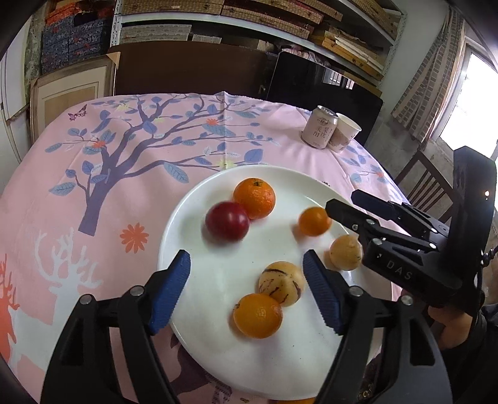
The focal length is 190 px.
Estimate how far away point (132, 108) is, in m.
0.33
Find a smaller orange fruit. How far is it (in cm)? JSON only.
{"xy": [314, 221], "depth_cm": 19.9}
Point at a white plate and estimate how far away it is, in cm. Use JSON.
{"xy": [218, 273], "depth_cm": 16.3}
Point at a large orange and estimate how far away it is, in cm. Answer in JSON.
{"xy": [254, 198], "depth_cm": 19.1}
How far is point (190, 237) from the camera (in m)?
0.16
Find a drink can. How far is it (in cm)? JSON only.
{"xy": [320, 130], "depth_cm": 37.7}
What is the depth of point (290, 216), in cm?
23.1
